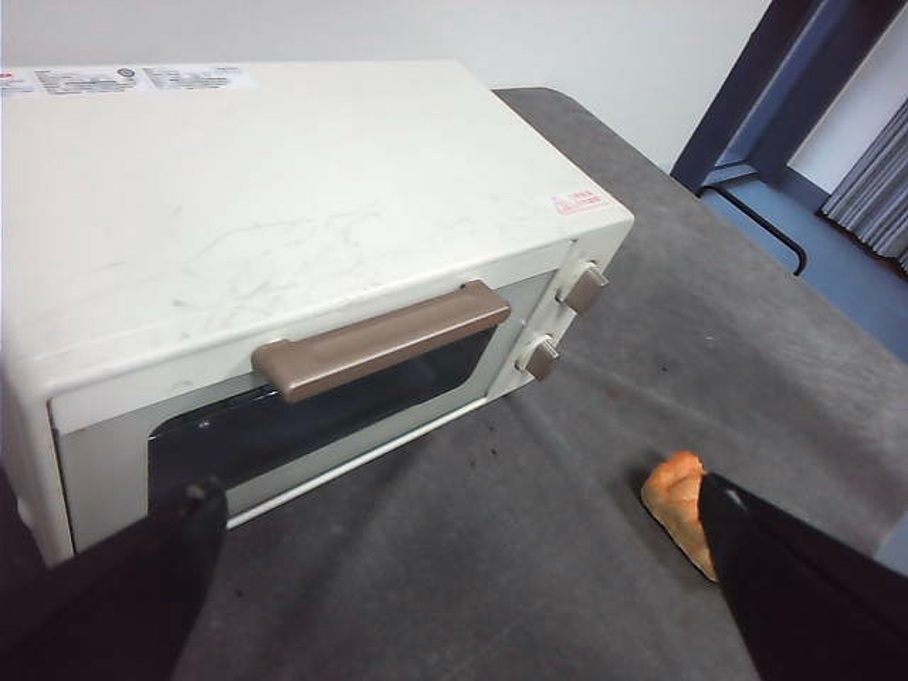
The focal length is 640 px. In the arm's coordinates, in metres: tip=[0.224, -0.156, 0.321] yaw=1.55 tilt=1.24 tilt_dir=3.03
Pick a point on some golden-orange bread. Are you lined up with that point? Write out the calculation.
Golden-orange bread: at (677, 502)
Going straight down, the gripper lands: below the image
Gap right in the image: about 0.244 m
Gap up in the image: about 0.230 m
Image right, in the arm's axes = (cos(yaw), sin(yaw)) = (cos(1.55), sin(1.55)) = (0.021, 1.000)
Image up, in the arm's axes = (-sin(yaw), cos(yaw)) = (-1.000, 0.021)
Move = gap right * image right + gap up * image up = 0.244 * (0.021, 1.000) + 0.230 * (-1.000, 0.021) = (-0.225, 0.249) m
Goal = tip + move = (0.224, -0.156) + (-0.225, 0.249) = (-0.001, 0.093) m
Distance to move = sqrt((-0.225)^2 + 0.249^2) = 0.336 m
Lined up (within 0.02 m)? 0.336 >= 0.02, so no
